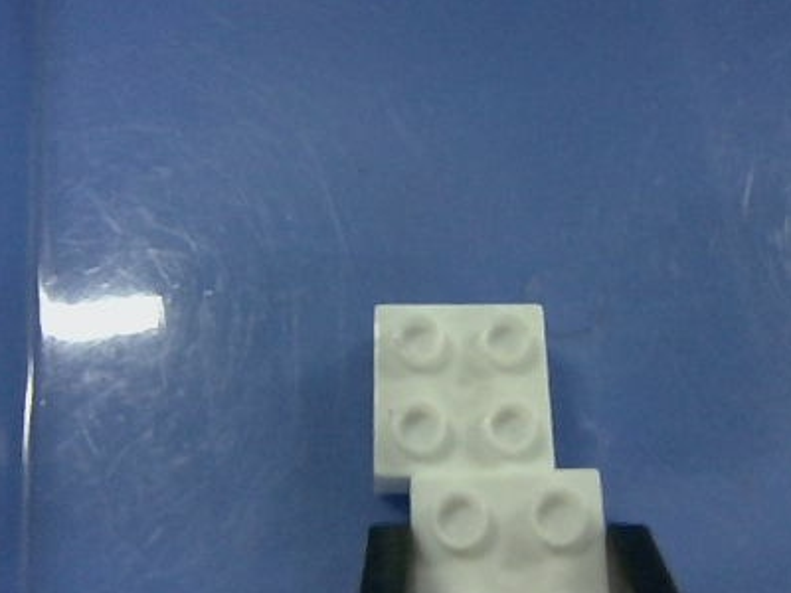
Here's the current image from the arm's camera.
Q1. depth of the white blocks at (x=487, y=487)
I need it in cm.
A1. roughly 15.2 cm

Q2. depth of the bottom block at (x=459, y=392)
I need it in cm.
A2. roughly 16.5 cm

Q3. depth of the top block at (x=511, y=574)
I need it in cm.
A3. roughly 14.7 cm

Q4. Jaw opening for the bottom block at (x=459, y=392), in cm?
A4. roughly 3.1 cm

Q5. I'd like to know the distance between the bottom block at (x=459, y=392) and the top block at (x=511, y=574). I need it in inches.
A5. roughly 1.3 in

